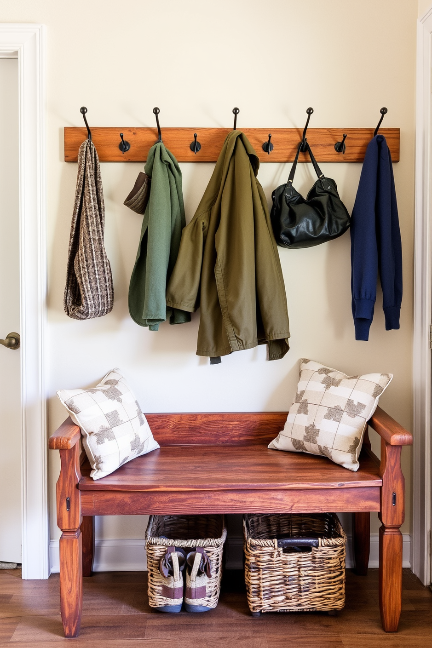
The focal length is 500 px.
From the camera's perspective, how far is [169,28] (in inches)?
79.3

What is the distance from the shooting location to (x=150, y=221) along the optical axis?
6.14 feet

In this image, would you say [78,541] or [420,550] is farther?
[420,550]

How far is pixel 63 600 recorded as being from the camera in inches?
66.1

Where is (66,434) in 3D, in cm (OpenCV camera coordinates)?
(-50, 37, 168)

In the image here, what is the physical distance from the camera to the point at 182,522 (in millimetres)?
2058

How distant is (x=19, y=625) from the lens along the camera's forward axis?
1775mm

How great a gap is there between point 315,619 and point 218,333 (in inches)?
42.4

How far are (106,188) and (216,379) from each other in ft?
2.99

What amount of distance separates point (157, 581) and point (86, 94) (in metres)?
1.87

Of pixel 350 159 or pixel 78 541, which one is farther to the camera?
pixel 350 159

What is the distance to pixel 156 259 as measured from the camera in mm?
1843

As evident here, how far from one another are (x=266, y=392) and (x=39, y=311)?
3.24 feet

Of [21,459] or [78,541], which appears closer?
[78,541]

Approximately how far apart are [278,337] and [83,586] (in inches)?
49.1

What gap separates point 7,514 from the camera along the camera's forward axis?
2.17 m

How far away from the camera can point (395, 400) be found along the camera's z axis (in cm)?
213

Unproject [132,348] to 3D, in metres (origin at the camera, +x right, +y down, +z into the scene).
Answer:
(-0.35, 0.10, 2.10)

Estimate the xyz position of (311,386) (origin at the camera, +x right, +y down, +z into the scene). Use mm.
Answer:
(372, 243, 1968)

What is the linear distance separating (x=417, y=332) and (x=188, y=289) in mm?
963

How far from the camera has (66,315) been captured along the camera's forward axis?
6.76 ft
